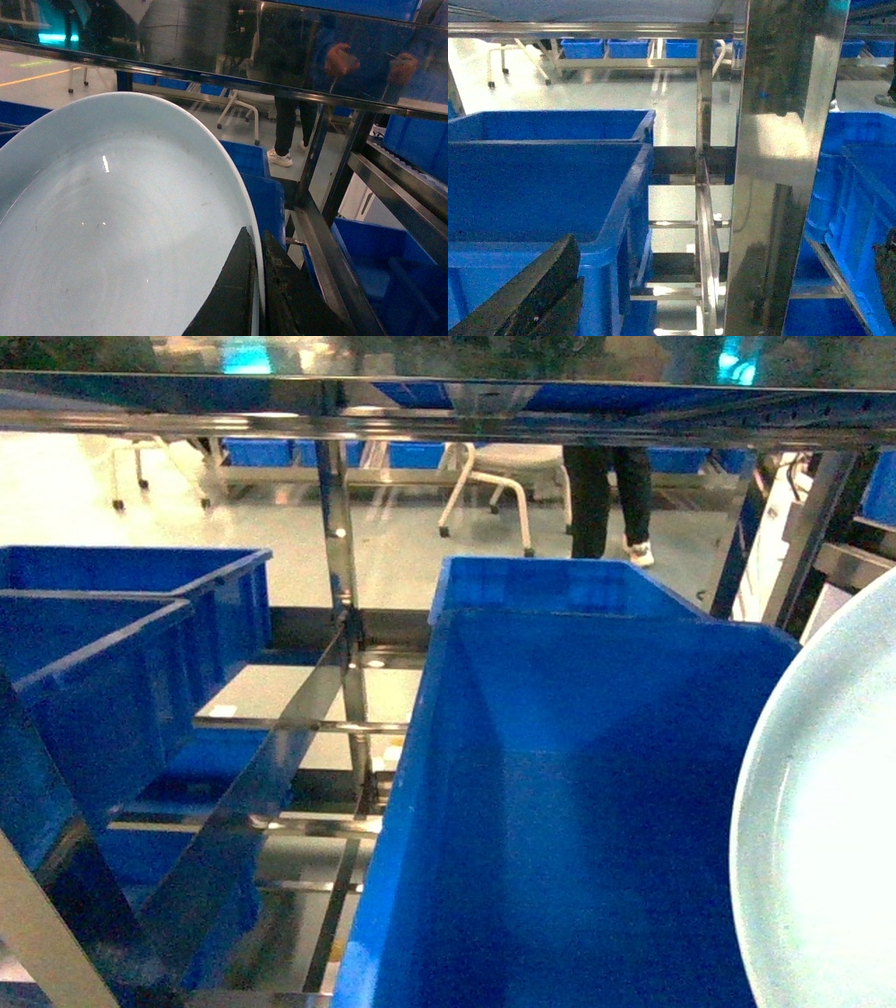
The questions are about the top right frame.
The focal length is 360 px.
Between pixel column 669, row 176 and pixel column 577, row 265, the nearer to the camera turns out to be pixel column 577, row 265.
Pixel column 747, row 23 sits 13.4 centimetres from the camera.
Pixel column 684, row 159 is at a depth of 99.6 centimetres.
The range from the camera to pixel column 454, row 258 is 29.6 centimetres.
